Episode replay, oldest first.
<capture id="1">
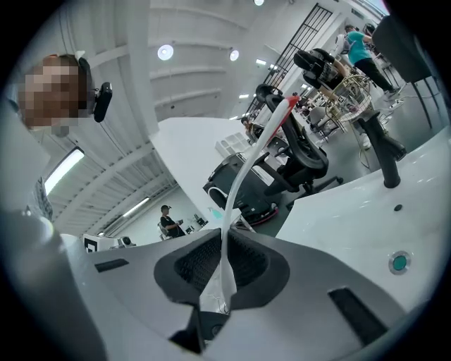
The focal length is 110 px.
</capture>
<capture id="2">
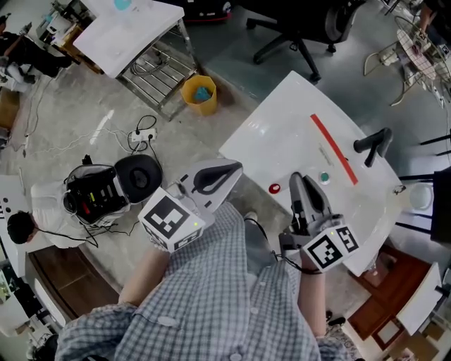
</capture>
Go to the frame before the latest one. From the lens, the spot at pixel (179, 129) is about 290 cm away.
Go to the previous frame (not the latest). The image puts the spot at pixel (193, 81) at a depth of 419 cm.
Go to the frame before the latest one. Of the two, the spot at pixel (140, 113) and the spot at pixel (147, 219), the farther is the spot at pixel (147, 219).
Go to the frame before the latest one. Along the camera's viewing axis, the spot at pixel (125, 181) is 231 cm out.
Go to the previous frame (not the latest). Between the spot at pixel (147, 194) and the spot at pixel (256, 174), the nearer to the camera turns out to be the spot at pixel (256, 174).
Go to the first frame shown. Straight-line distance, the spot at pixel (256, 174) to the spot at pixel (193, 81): 586 cm.
